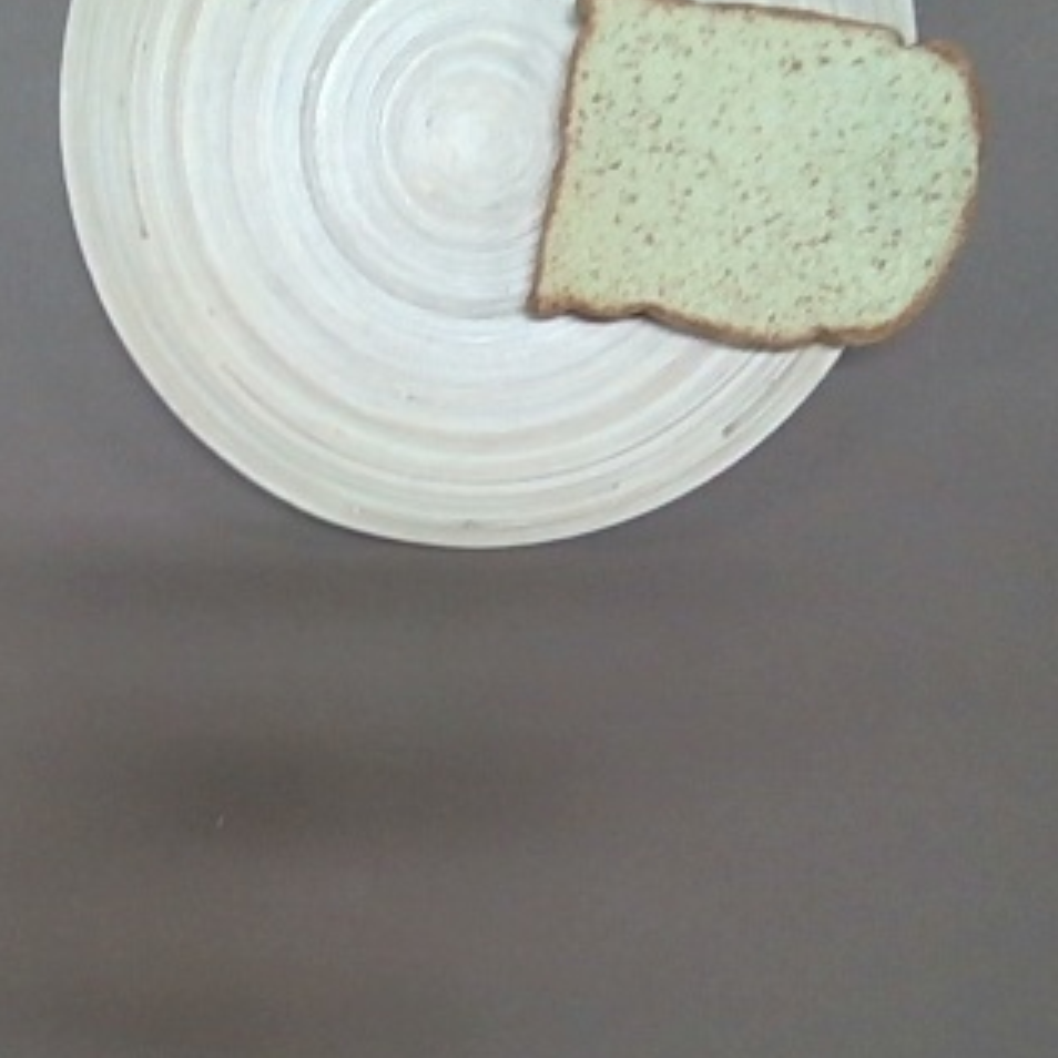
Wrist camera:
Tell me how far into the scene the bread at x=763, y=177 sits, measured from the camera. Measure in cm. Roughly 44.6 cm from the viewpoint.
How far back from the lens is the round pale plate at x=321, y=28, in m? Roughly 0.468 m from the viewpoint.
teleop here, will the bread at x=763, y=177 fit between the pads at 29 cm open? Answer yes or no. Yes.
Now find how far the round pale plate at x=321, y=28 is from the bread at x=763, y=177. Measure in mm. Roughly 168 mm.
